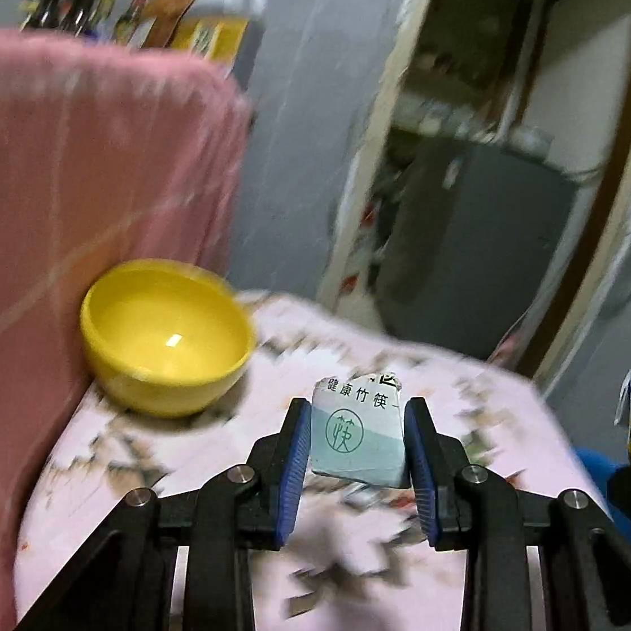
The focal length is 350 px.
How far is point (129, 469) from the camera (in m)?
0.17
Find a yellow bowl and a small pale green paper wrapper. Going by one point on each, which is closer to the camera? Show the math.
Yellow bowl: pixel (166, 335), depth ≈ 28.6 cm
Small pale green paper wrapper: pixel (357, 431), depth ≈ 10.8 cm
Compare the depths: 10.8 < 28.6
Closer to the camera: small pale green paper wrapper
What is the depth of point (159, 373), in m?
0.26
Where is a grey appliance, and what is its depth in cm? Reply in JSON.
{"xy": [471, 239], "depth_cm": 109.2}
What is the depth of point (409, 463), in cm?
10.4
